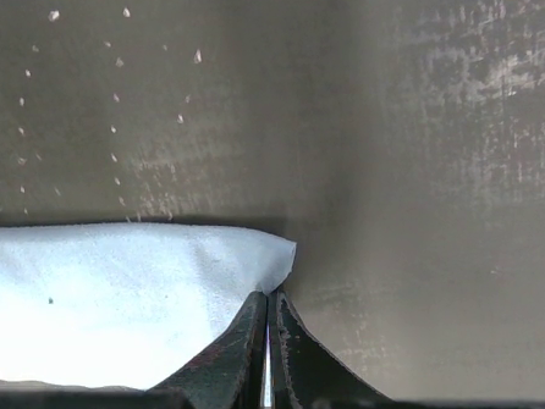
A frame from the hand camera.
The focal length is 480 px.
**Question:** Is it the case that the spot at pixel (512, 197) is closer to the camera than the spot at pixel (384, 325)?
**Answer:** yes

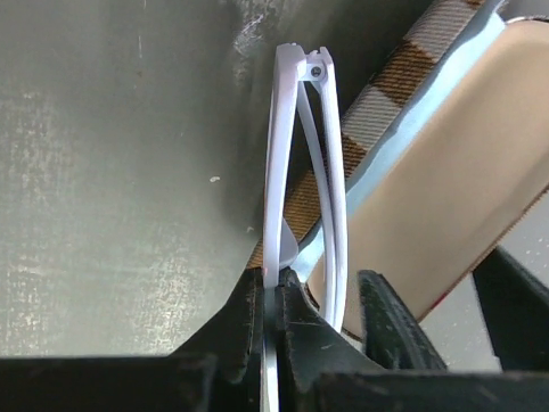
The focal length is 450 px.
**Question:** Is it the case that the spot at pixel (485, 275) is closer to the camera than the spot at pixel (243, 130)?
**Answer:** no

